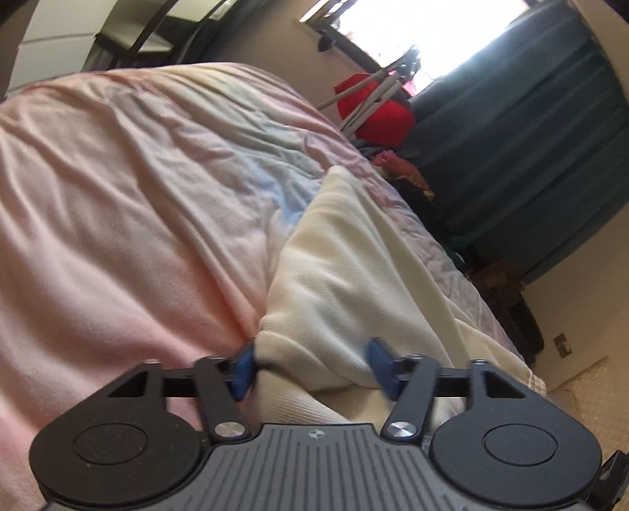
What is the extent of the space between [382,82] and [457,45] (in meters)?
0.90

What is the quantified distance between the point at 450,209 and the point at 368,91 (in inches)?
35.53

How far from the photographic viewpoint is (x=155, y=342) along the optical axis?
131mm

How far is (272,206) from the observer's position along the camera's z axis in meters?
0.28

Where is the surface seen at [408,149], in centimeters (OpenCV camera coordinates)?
(52.3, -71.2, 151.6)

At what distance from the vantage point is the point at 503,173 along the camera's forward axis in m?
1.45

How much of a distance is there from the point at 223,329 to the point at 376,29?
6.581 feet

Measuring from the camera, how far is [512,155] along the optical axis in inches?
53.95

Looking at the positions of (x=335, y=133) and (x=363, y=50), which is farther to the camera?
(x=363, y=50)

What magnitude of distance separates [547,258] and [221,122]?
2186mm

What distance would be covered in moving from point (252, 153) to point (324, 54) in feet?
5.13

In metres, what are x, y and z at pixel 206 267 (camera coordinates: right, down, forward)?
(-0.074, -0.004, 0.185)

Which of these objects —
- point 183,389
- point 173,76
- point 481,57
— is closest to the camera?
point 183,389

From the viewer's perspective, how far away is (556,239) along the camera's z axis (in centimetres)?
152.4

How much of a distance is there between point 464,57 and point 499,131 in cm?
49.6

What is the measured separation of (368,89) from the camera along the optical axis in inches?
44.36

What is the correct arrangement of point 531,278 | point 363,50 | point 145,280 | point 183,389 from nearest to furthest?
point 183,389 < point 145,280 < point 363,50 < point 531,278

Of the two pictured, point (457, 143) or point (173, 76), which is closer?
point (173, 76)

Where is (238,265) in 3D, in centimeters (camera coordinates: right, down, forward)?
(-5.7, -0.5, 20.6)

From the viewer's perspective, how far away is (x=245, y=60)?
144.3cm

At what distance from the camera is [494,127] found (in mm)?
1325

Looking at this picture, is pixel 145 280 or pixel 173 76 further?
pixel 173 76

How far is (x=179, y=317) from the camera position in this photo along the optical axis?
0.15 meters
